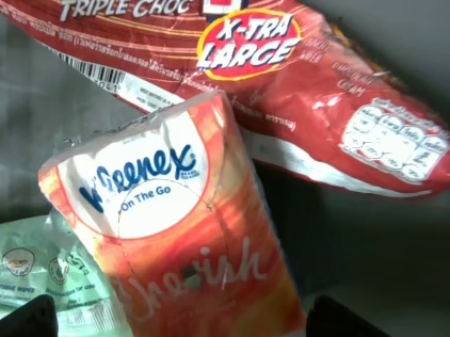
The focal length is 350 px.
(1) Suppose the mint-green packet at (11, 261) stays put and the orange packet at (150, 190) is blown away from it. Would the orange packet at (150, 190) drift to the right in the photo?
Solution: Yes.
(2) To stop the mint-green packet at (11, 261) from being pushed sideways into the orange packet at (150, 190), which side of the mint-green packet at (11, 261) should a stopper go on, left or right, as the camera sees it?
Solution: Right.
